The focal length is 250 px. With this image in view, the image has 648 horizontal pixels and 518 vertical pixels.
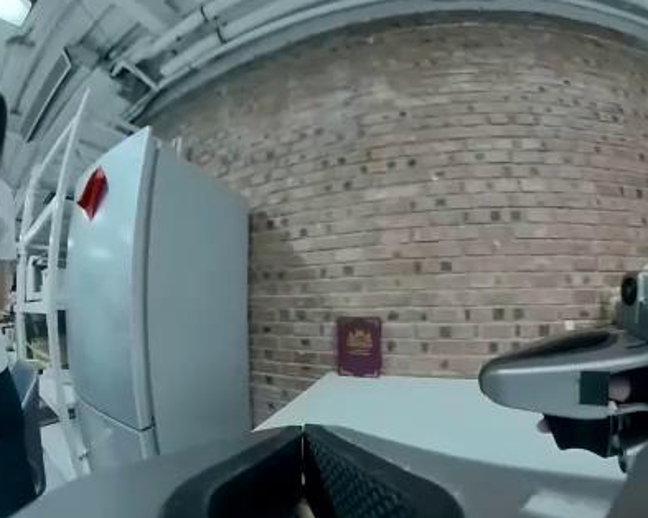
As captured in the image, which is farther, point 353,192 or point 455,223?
point 353,192

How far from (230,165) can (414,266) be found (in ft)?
3.467

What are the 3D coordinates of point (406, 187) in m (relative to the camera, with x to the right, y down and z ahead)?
(0.322, -0.285, 0.963)

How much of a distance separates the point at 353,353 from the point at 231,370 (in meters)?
0.483

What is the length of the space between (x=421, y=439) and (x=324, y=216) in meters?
0.859

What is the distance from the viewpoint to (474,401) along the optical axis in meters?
0.581

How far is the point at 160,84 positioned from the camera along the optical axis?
1.404m

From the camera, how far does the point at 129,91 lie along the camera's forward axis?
56.09 inches

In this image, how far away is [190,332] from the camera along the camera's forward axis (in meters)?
0.702

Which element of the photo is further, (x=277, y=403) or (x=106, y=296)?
(x=277, y=403)

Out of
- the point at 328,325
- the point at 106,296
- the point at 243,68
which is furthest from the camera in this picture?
the point at 243,68

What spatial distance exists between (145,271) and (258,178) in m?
0.765

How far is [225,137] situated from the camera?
132.7 centimetres

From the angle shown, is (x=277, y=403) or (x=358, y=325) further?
(x=277, y=403)

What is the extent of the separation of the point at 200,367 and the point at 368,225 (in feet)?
2.653

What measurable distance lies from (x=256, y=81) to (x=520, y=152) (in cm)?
140.2

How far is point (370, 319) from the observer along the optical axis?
880 mm

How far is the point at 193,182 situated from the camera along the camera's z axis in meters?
0.781

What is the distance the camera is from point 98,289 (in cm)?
57.0

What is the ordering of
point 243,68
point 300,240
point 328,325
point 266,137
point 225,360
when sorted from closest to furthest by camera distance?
point 225,360 → point 328,325 → point 300,240 → point 266,137 → point 243,68

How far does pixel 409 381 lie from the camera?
0.790m

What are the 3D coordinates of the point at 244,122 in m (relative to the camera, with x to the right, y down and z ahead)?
(-0.425, -0.771, 1.294)

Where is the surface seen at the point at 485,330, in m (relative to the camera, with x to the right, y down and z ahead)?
(0.582, 0.239, 0.790)
